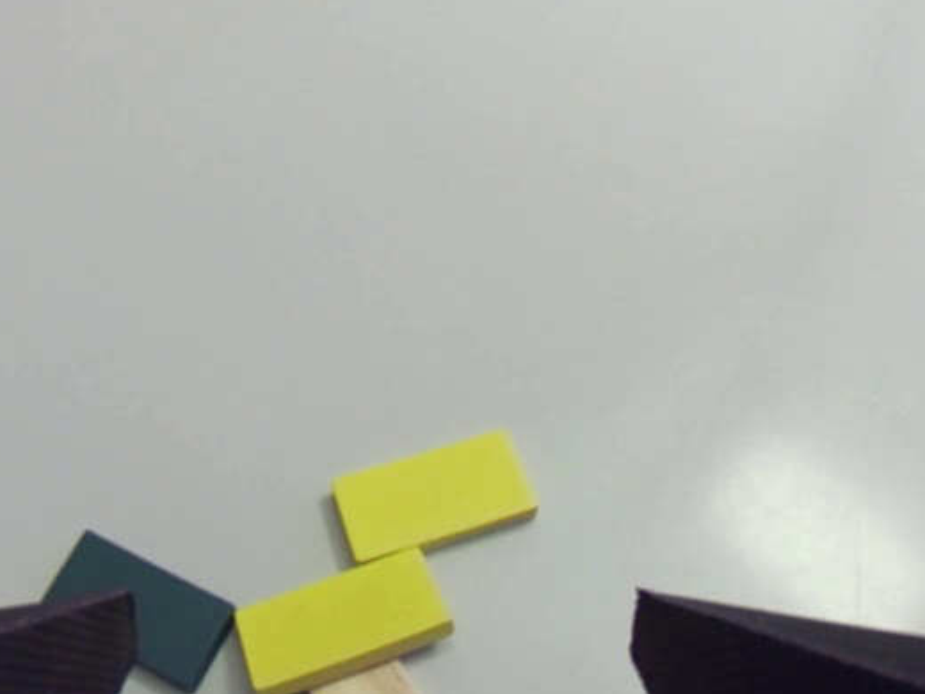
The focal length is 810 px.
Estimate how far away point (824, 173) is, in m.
0.24
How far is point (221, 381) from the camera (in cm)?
20.5
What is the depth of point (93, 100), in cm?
28.3
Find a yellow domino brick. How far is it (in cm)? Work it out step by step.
Position in the image: (353, 620)
Endpoints: (246, 658), (438, 591)
Size in the image = sqrt((438 - 246)**2 + (658 - 591)**2) = 203 px
Real size ~ 4.2 cm
Distance from the camera = focal length * real size / size in the image = 810 * 4.2 / 203 = 16.8 cm
